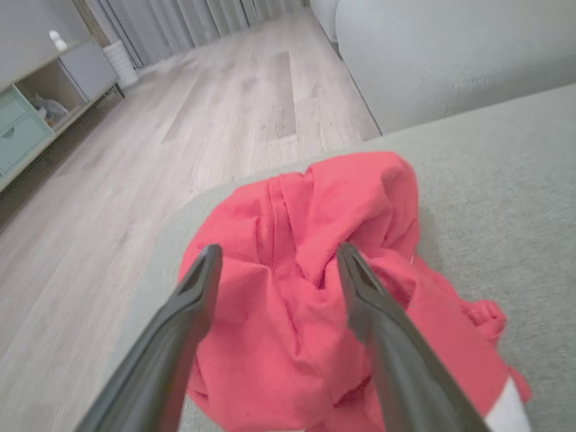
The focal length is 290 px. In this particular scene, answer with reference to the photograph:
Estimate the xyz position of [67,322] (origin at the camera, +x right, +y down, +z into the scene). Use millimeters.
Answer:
(-640, 309, 800)

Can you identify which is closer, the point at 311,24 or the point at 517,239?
the point at 517,239

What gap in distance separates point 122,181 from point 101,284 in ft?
2.051

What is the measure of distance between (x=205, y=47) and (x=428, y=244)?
339.6 centimetres

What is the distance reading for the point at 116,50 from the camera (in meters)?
2.490

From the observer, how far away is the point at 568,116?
0.931ft

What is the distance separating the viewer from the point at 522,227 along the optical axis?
0.687ft

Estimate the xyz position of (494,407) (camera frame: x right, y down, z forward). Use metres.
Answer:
(0.076, 0.070, 0.103)

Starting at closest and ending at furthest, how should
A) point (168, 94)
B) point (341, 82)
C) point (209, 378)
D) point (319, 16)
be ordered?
point (209, 378)
point (341, 82)
point (319, 16)
point (168, 94)

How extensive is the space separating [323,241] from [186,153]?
1320 millimetres

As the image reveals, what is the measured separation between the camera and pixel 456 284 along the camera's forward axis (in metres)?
0.195

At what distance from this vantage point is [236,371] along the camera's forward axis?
12.9cm

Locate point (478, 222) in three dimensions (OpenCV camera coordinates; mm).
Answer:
(144, 5, 223)

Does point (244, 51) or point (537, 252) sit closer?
point (537, 252)

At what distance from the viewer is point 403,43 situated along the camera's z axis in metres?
0.640

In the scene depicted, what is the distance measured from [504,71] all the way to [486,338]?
509mm

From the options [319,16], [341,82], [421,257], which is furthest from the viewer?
[319,16]

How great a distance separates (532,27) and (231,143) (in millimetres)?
1035

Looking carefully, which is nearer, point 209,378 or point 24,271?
point 209,378

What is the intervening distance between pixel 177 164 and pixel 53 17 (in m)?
2.205

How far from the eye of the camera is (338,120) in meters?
1.172

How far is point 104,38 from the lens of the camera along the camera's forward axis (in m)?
2.524

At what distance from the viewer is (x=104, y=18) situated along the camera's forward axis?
289.9 cm
